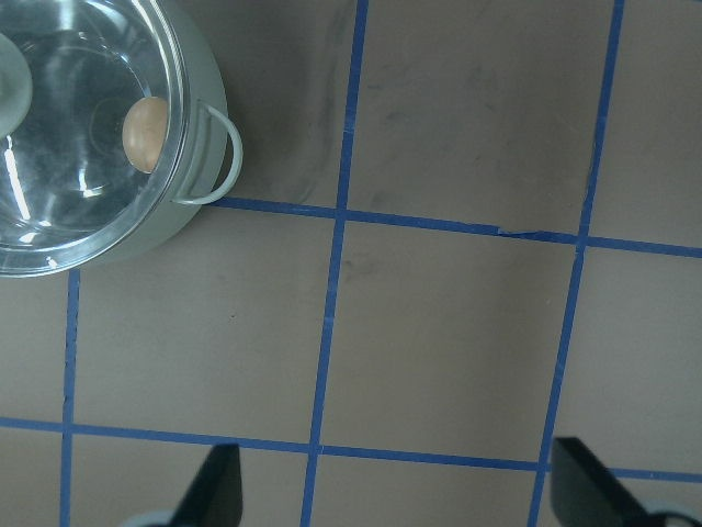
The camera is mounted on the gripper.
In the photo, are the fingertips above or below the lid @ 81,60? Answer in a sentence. In the photo, the fingertips are below the lid @ 81,60.
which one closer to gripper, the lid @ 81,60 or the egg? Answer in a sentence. Out of the lid @ 81,60 and the egg, the TCP is closer to the egg.
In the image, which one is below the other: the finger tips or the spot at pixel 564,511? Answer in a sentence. In the image, the spot at pixel 564,511 is below the finger tips.
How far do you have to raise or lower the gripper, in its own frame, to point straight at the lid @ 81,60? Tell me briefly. Move 7.9 inches up.
